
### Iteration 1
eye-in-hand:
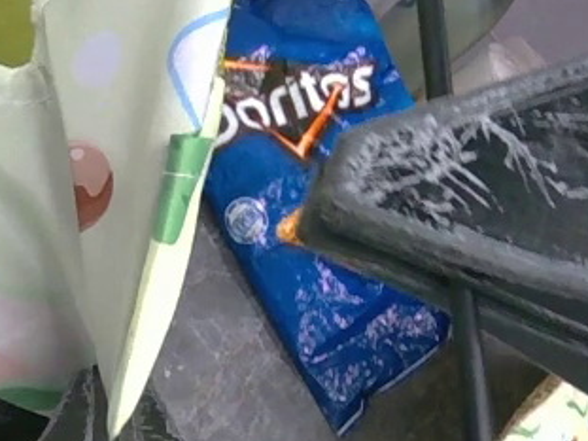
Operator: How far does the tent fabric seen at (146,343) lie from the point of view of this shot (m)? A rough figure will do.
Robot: 0.12
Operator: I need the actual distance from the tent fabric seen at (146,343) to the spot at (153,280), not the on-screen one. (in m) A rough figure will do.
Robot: 0.01

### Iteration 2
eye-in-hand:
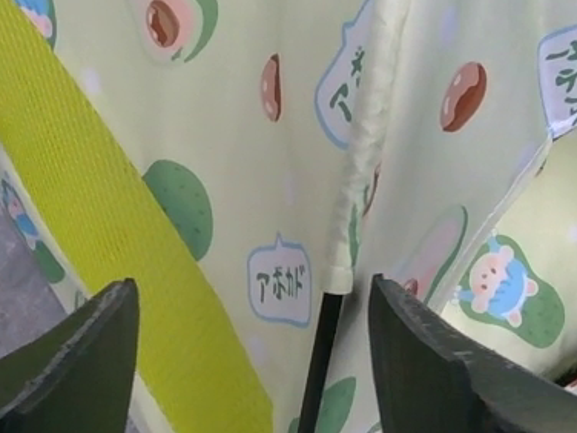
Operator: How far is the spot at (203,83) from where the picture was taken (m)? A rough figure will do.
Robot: 0.19
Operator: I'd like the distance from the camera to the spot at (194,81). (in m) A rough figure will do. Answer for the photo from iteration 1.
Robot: 0.12
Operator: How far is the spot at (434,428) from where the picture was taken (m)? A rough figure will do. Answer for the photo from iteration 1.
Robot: 0.59
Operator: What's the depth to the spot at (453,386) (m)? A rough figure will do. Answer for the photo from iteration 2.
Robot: 0.09
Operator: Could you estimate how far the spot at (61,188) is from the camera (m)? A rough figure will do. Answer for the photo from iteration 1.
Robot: 0.13
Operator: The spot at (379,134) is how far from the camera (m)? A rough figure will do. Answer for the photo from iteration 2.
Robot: 0.13
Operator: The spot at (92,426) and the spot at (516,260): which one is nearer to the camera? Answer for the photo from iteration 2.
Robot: spot at (92,426)
